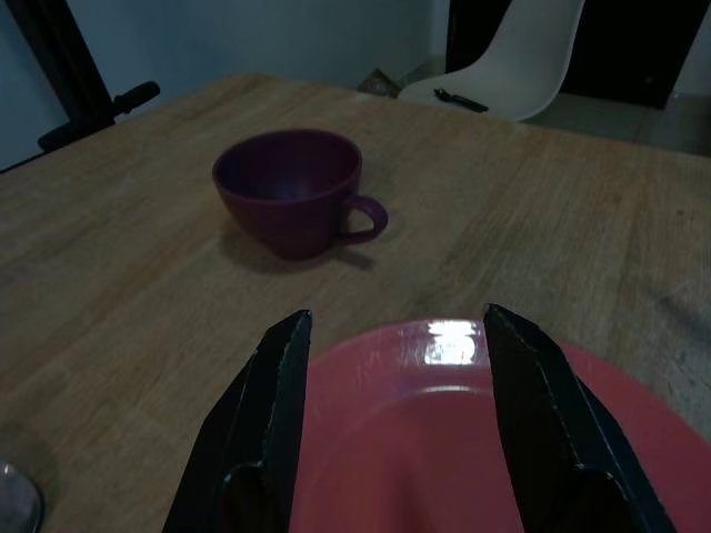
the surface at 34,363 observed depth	27.2 cm
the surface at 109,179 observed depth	44.8 cm
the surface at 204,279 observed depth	32.0 cm
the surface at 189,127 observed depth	53.0 cm
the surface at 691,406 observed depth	22.2 cm
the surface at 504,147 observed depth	44.6 cm
